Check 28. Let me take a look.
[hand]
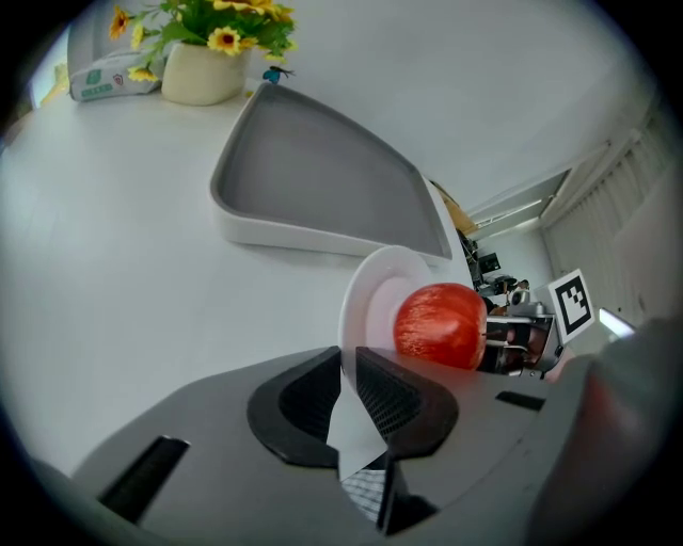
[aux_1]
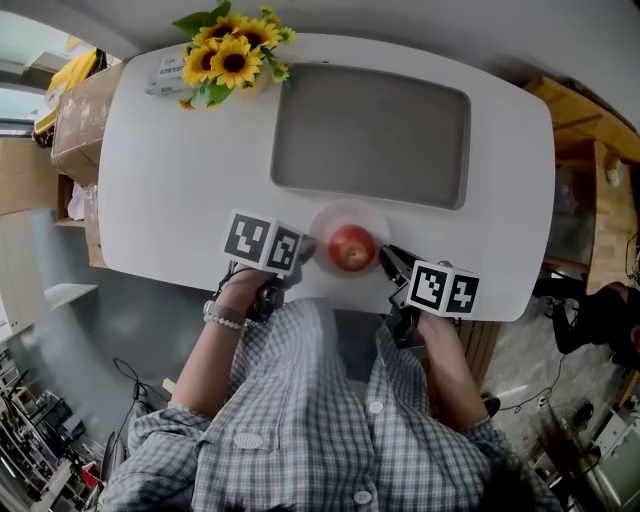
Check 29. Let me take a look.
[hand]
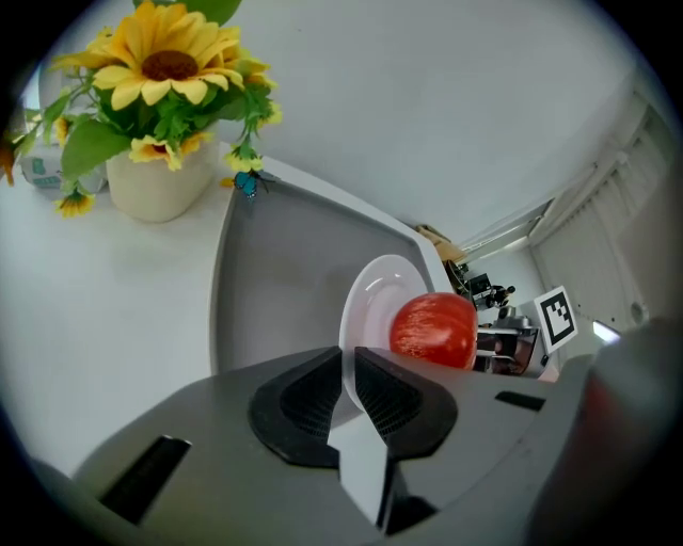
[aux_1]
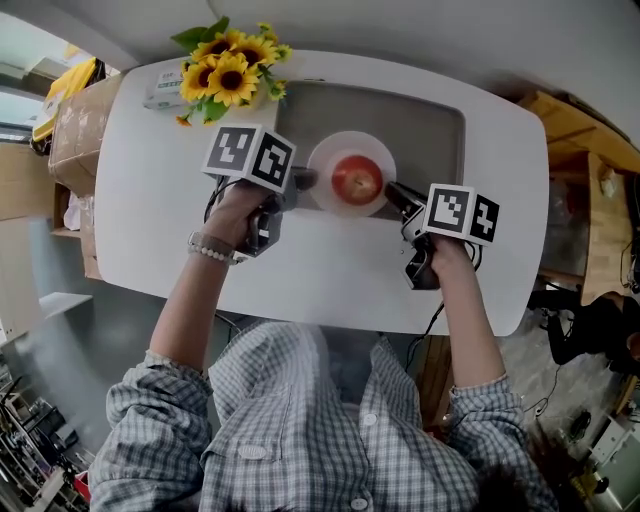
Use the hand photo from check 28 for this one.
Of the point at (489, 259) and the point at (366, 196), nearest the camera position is the point at (366, 196).
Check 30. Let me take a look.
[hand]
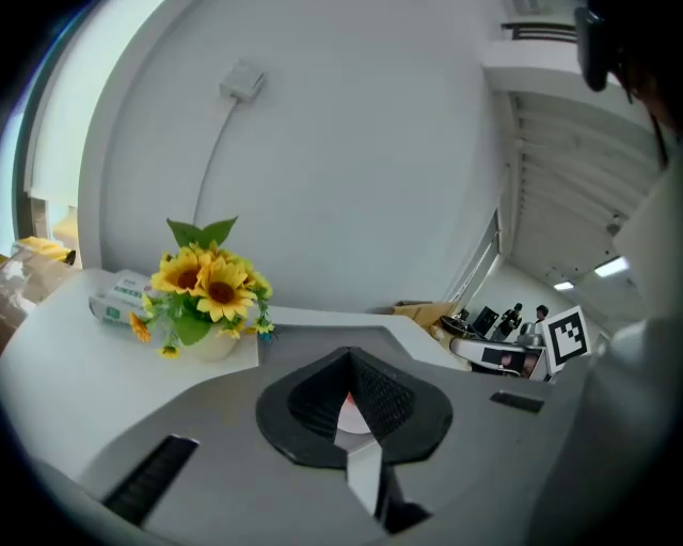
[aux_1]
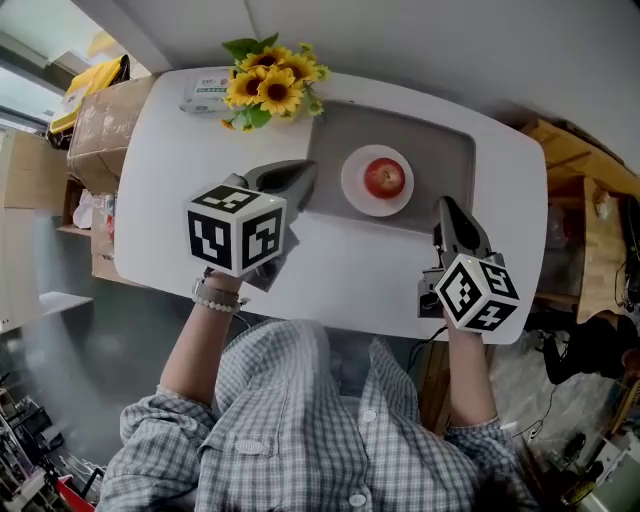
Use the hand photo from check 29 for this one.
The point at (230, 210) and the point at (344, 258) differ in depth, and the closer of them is the point at (230, 210).
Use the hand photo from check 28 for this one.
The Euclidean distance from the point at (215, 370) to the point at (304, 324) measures 7.0 centimeters.
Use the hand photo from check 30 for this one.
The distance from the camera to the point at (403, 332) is 58.8 centimeters.
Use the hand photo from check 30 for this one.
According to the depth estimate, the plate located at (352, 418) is 21.9 centimeters from the camera.
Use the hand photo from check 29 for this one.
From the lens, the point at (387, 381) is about 6.9 centimeters away.
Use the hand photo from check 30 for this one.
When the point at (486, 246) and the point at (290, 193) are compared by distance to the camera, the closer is the point at (290, 193).
